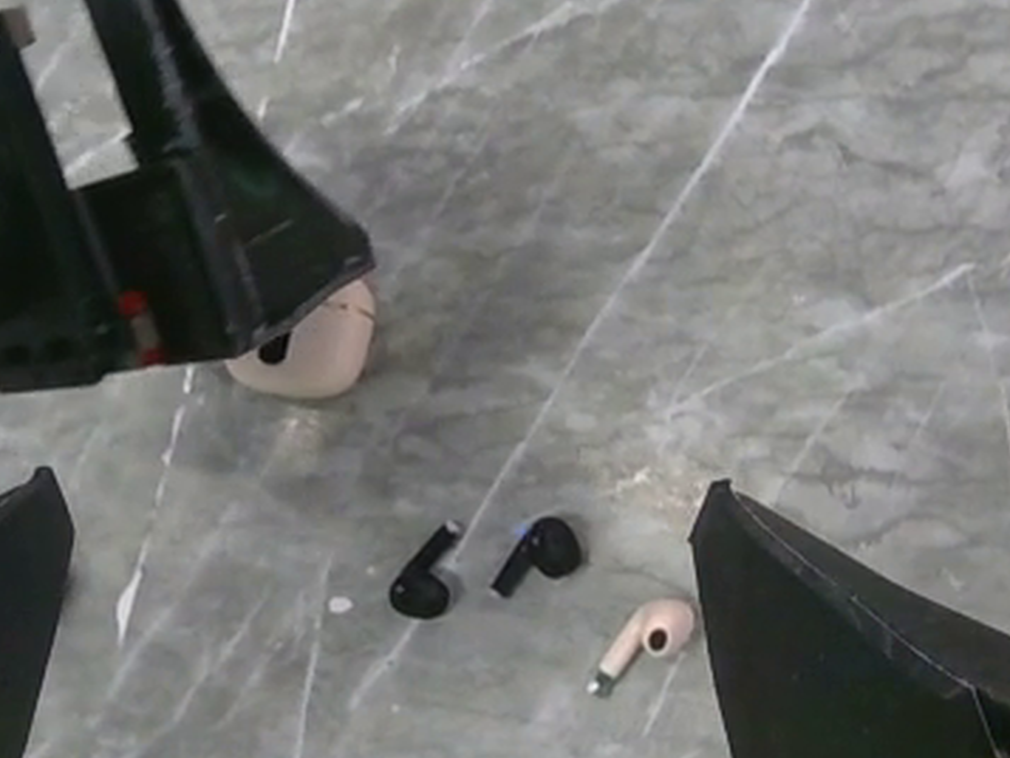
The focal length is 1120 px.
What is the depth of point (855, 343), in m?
0.315
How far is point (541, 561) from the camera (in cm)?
32.9
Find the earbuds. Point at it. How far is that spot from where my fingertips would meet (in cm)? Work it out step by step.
Where the fingertips would meet: pixel (376, 514), depth ≈ 14.9 cm
Earbuds: pixel (533, 547), depth ≈ 32.9 cm
Forward = object depth − fingertip depth = 32.9 − 14.9 = 18.0 cm
Right of the fingertips ≈ 4.0 cm
Down from the fingertips ≈ 3.2 cm
Distance = √(forward² + right² + down²) = √(18.0² + 4.0² + 3.2²) = 18.7 cm
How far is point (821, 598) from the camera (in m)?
0.103
